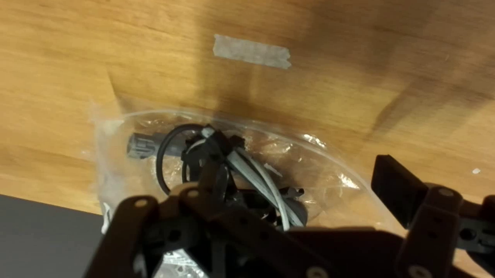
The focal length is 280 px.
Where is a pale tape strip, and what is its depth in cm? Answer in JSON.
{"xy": [251, 51], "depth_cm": 14.5}
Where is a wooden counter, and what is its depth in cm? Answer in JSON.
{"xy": [58, 77], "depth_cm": 18.3}
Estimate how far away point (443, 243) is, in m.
0.08
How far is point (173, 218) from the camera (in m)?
0.11
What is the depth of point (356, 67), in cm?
14.3
